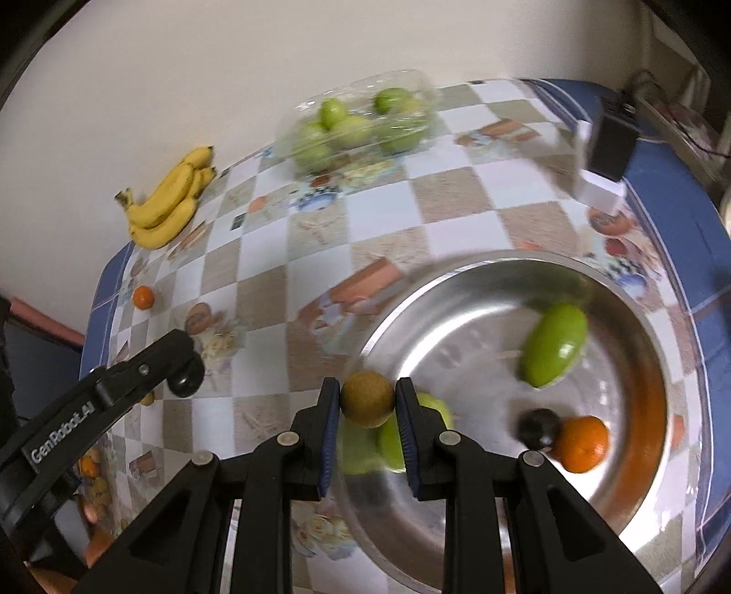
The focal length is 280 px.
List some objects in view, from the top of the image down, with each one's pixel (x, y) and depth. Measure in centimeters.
1. green fruit: [387, 99]; 26.6 cm
2. green fruit: [332, 110]; 28.2 cm
3. clear plastic container: [388, 114]; 22.3 cm
4. green fruit: [354, 131]; 23.6 cm
5. green fruit: [310, 134]; 27.5 cm
6. green apple: [312, 152]; 26.7 cm
7. yellow banana bunch: [154, 223]; 35.1 cm
8. small orange fruit: [143, 297]; 31.9 cm
9. metal bowl: [459, 334]; 18.6 cm
10. green fruit: [556, 343]; 13.5 cm
11. dark purple fruit: [538, 429]; 13.1 cm
12. green fruit: [390, 449]; 15.1 cm

